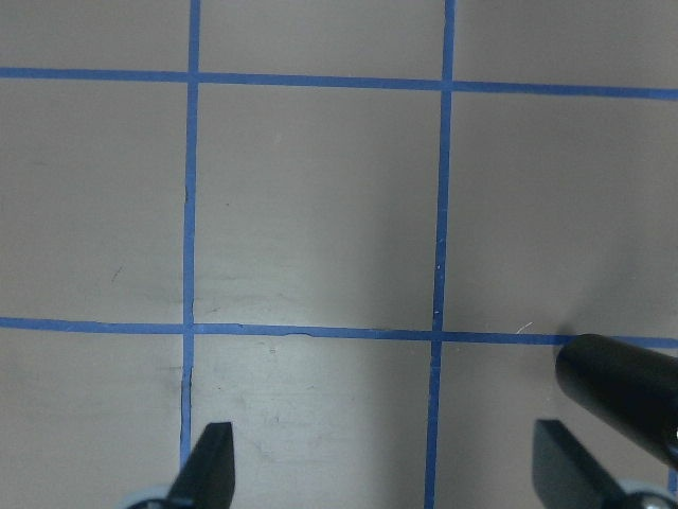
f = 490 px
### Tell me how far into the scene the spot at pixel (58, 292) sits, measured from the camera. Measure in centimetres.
47.3 centimetres or so.

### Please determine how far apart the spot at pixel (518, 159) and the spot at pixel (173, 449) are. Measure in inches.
I'd say 17.2 inches.

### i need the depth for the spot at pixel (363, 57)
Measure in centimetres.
Around 46.3 centimetres.

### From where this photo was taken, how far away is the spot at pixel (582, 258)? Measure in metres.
Roughly 0.471 metres.

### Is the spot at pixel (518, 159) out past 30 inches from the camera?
no

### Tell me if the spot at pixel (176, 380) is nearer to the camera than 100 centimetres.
yes

